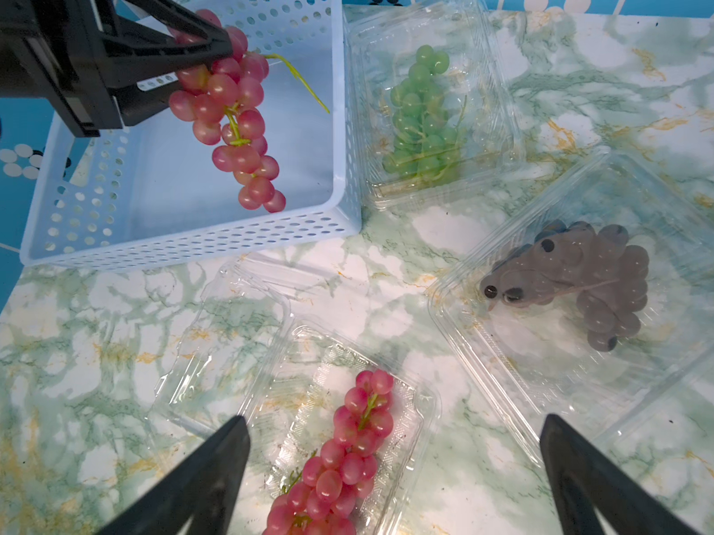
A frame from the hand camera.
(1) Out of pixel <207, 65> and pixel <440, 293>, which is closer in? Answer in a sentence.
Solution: Pixel <207, 65> is closest.
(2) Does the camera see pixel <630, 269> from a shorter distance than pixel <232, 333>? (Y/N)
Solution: Y
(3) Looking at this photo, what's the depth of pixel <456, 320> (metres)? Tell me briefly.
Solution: 0.256 metres, roughly.
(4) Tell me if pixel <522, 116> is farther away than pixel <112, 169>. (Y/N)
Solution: N
